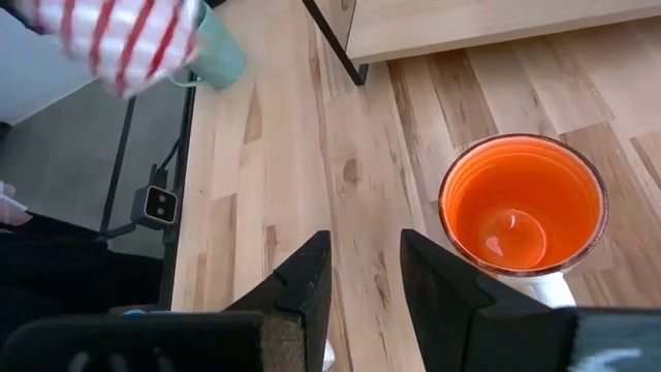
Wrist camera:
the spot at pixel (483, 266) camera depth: 7.3 inches
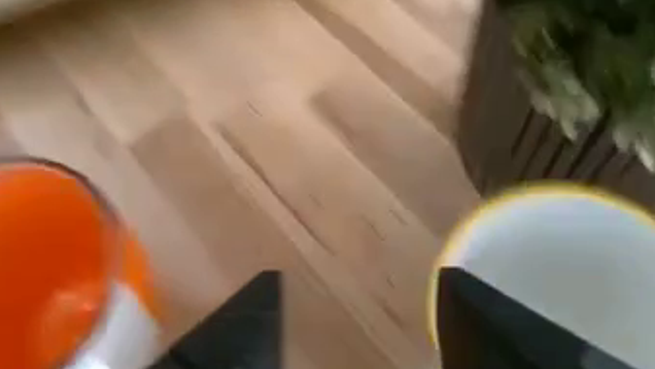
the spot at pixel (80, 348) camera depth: 7.5 inches
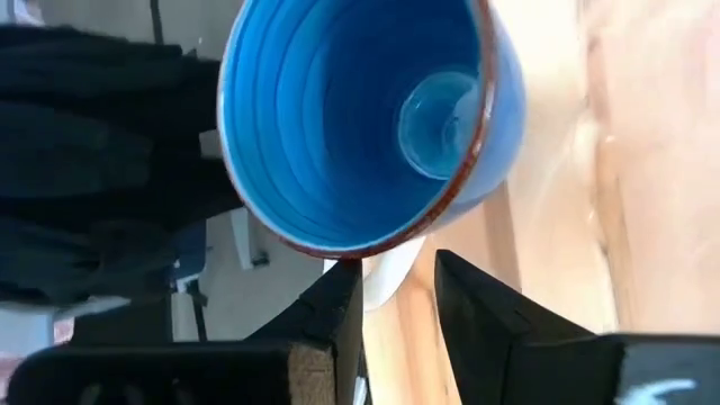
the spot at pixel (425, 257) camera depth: 7.7 inches
